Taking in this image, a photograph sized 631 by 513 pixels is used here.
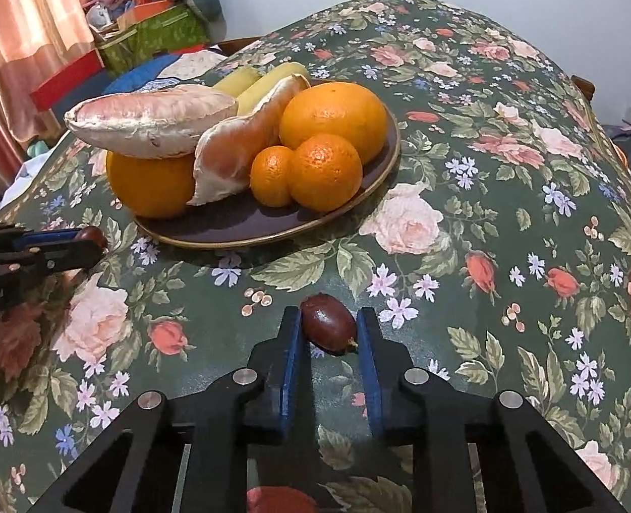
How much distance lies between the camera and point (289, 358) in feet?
0.296

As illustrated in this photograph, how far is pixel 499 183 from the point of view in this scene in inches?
6.64

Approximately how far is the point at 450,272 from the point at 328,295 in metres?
0.060

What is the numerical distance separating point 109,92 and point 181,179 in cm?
95.9

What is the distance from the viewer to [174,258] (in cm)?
16.3

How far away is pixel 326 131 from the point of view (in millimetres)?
154

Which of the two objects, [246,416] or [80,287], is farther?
[80,287]

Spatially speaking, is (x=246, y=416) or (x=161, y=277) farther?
(x=161, y=277)

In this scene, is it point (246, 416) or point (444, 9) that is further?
point (444, 9)

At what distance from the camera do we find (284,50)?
392mm

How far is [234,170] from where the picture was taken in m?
0.154

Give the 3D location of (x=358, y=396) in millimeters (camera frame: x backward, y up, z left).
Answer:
(-109, -53, -16)

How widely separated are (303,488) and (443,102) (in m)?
0.308

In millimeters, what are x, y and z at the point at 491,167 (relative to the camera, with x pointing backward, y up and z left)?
(-175, 57, -115)

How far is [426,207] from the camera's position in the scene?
0.159 meters

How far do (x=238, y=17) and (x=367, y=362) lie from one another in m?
1.755

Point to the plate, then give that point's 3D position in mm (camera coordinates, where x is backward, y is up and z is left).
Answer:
(376,180), at (-159, 40, -32)

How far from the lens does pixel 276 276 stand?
5.78 inches

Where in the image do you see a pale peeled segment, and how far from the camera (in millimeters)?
[154, 122], 114 millimeters
